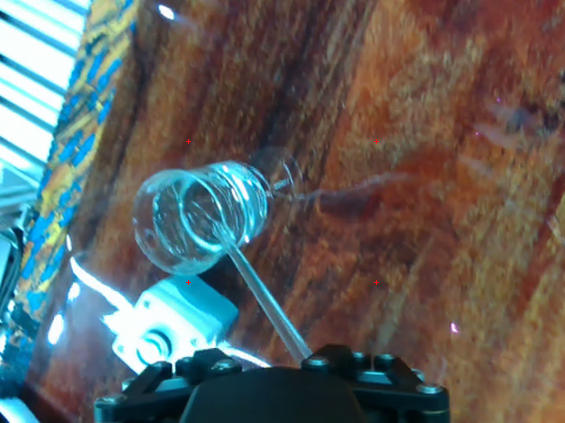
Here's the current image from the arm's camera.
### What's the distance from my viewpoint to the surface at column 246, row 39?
46.0 cm

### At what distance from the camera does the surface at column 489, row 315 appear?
43.9 cm

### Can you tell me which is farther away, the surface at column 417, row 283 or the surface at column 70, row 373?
the surface at column 70, row 373

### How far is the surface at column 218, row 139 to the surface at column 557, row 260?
29.9 cm

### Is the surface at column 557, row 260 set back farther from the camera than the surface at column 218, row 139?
no

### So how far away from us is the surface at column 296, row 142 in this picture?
46.4 cm

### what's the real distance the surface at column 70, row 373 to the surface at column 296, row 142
37.2 cm

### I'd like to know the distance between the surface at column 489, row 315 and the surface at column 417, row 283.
6.2 cm

